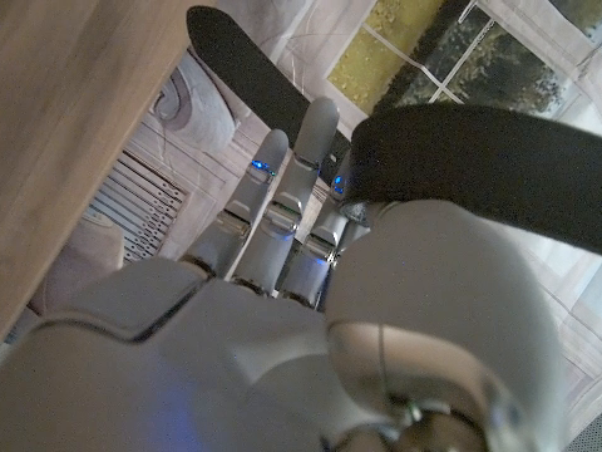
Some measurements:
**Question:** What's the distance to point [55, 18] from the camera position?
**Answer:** 19.5 cm

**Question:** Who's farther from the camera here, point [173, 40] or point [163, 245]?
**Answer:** point [163, 245]

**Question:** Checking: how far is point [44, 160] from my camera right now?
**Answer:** 26.1 cm

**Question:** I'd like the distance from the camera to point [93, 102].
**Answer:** 27.2 cm

